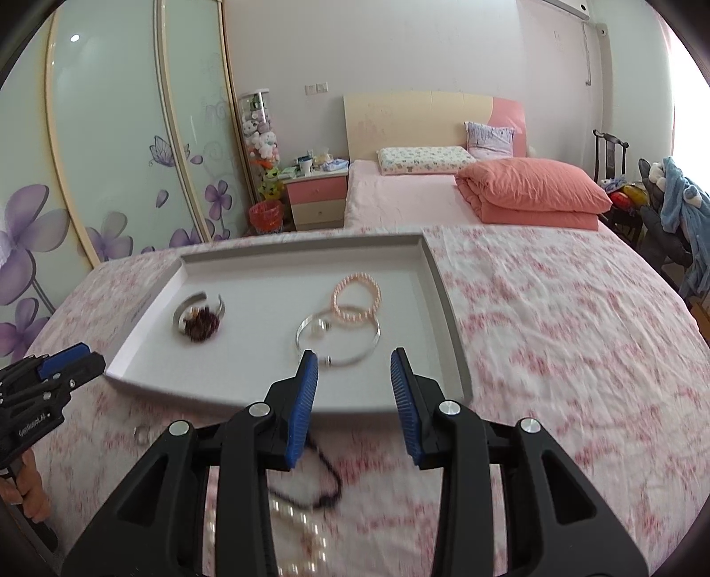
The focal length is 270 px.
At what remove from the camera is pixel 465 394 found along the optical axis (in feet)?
0.467

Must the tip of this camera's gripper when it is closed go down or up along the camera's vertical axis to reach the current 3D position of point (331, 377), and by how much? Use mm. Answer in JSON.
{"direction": "down", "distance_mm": 31}

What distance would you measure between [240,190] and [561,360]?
2.262 metres

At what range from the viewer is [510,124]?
1.648 metres

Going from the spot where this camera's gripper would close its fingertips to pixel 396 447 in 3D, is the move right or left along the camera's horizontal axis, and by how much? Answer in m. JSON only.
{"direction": "right", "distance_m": 0.026}

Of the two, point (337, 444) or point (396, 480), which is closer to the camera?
point (396, 480)

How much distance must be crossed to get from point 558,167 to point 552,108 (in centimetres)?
148.8

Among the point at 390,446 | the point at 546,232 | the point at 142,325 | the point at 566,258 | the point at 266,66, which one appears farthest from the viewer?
the point at 266,66

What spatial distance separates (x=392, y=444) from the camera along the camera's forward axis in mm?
153

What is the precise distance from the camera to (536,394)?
16.1 cm

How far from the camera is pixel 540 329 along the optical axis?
0.688 feet

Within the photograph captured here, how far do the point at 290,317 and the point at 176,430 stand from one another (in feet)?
0.645

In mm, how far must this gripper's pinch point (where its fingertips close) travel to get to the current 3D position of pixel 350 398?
68

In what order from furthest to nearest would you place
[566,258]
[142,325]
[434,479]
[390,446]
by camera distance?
[566,258]
[142,325]
[390,446]
[434,479]

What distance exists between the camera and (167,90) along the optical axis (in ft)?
3.036

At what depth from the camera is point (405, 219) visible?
3.655 ft

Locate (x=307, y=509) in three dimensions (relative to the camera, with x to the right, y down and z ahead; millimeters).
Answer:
(-28, 131, 121)

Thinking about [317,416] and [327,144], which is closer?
[317,416]

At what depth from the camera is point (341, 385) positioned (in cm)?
19.3

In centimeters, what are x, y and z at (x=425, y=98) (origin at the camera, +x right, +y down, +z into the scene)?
(53.5, -141.9, 164.8)

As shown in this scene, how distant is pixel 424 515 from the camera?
112 millimetres

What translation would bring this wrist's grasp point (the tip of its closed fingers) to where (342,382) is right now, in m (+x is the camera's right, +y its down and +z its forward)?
(-0.010, 0.034, 0.066)

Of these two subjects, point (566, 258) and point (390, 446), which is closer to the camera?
point (390, 446)

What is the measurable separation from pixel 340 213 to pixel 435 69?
1.406 metres

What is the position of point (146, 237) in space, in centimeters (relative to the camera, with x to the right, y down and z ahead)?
(-100.2, -24.5, 102.6)

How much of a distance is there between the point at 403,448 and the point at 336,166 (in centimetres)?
195.4

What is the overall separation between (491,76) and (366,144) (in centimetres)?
123.6
